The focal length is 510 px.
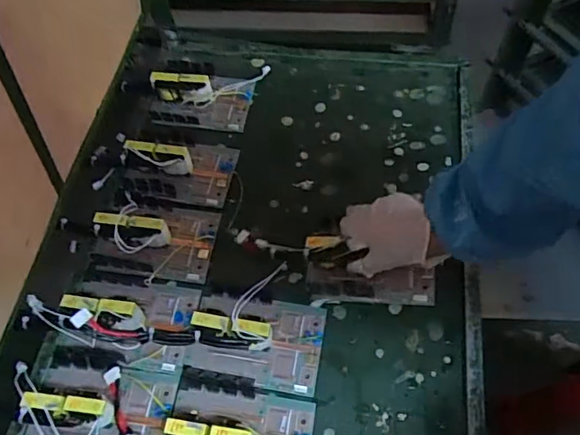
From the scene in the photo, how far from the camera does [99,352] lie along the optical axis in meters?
0.64

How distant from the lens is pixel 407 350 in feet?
2.07

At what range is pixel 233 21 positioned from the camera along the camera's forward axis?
1276mm

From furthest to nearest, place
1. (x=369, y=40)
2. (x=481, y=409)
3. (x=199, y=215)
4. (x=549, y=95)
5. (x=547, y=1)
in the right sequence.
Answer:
(x=369, y=40) > (x=547, y=1) > (x=199, y=215) > (x=481, y=409) > (x=549, y=95)

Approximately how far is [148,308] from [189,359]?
0.09m

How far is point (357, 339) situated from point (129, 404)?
288 mm

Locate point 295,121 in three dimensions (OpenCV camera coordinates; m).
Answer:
(0.008, -0.157, 0.823)

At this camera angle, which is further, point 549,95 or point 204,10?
point 204,10

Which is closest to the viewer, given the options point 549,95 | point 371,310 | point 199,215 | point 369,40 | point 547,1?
point 549,95

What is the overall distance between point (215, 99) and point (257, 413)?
0.49m

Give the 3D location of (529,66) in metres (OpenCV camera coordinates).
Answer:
(0.463, -0.292, 0.979)

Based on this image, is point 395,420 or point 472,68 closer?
point 395,420

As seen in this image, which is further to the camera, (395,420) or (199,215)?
(199,215)

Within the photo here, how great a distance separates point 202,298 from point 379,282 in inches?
9.24

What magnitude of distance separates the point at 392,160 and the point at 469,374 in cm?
32.6

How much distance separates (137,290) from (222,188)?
0.19m

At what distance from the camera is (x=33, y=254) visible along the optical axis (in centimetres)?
57.4

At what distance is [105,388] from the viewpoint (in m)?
0.61

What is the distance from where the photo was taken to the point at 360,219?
24.21 inches

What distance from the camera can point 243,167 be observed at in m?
0.78

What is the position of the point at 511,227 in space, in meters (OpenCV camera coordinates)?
(0.198, 0.009, 0.455)

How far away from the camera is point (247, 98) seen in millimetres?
851

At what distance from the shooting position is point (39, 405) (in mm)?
565
